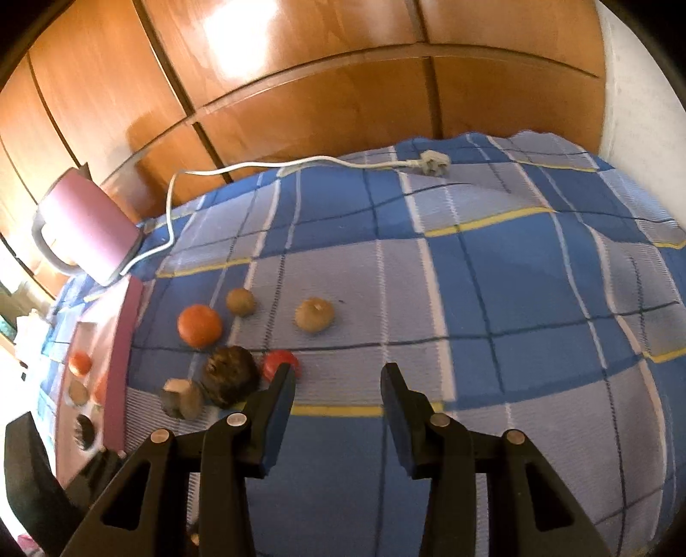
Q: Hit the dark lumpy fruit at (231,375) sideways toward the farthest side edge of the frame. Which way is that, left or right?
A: Right.
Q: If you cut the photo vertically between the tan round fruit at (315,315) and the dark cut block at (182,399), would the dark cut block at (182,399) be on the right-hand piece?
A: No.
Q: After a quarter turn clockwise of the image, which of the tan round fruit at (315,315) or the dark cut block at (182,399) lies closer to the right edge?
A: The tan round fruit.
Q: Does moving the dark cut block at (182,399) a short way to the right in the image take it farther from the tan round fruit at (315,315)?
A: No.
